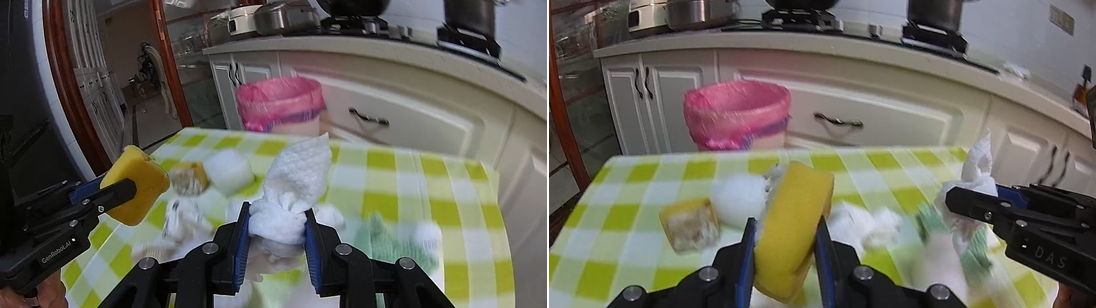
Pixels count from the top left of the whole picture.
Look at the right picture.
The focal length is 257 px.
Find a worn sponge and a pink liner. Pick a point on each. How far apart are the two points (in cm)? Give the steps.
Worn sponge: pixel (690, 230), depth ≈ 27.6 cm
Pink liner: pixel (738, 114), depth ≈ 46.8 cm
Offset in the image plane ≈ 17.1 cm
Depth offset = 46.8 − 27.6 = 19.2 cm
Straight-line distance = √(offset in the image plane² + depth offset²) = √(17.1² + 19.2²) = 25.7 cm
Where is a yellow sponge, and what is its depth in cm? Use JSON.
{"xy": [794, 222], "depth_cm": 12.1}
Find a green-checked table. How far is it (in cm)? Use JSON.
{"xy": [622, 213], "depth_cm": 32.9}
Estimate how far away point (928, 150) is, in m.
0.512
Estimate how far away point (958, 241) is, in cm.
15.1
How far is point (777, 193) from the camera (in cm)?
13.2
